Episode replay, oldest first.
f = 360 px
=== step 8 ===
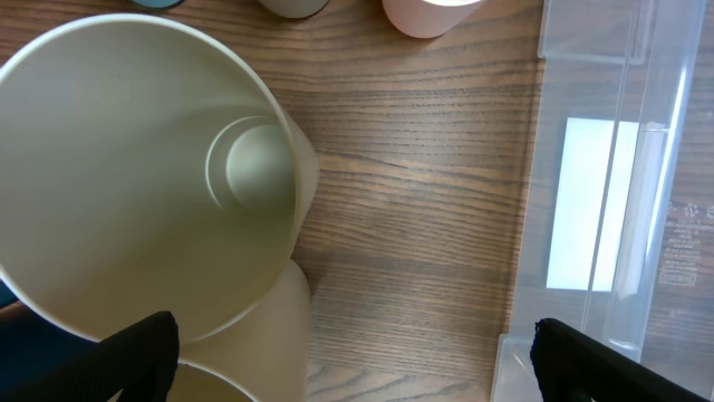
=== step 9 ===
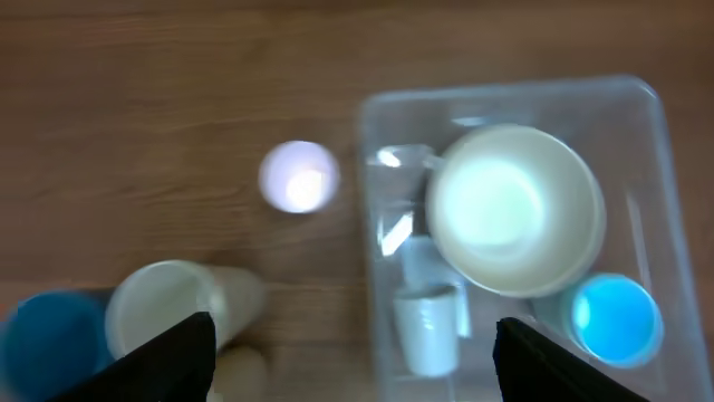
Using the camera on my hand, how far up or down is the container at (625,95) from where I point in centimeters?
Up by 1.4 centimetres.
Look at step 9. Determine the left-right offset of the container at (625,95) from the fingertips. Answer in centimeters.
Right by 25.2 centimetres.
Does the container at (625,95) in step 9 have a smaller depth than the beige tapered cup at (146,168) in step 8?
No.
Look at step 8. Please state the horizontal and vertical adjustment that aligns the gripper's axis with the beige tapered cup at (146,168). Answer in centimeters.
Left by 10.1 centimetres; up by 1.1 centimetres.
